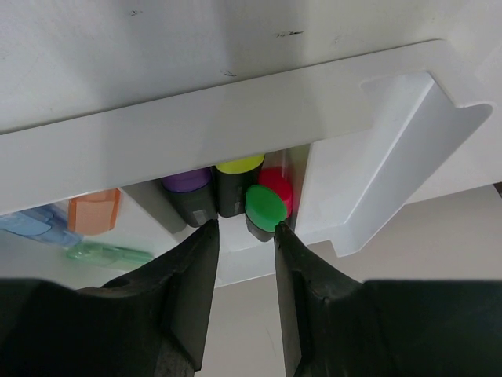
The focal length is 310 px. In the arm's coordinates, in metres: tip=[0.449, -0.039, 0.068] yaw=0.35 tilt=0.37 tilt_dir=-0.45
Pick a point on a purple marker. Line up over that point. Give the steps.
Purple marker: at (190, 192)
Going straight down, the gripper lands at: (232, 172)
Error right in the picture ≈ -0.025 m
Error up in the picture ≈ -0.012 m
Picture right, in the arm's axes = (cos(yaw), sin(yaw)) = (cos(0.35), sin(0.35)) = (0.939, 0.343)
Picture up, in the arm's axes = (-sin(yaw), cos(yaw)) = (-0.343, 0.939)
Move = error right · picture right + error up · picture up = -0.025 · (0.939, 0.343) + (-0.012) · (-0.343, 0.939) = (-0.019, -0.020) m
Target = tip + move = (0.449, -0.039) + (-0.019, -0.020) = (0.430, -0.059) m
Distance to move = √((-0.019)² + (-0.020)²) = 0.028 m
Lined up already (within 0.02 m)? 0.028 ≥ 0.02, so no
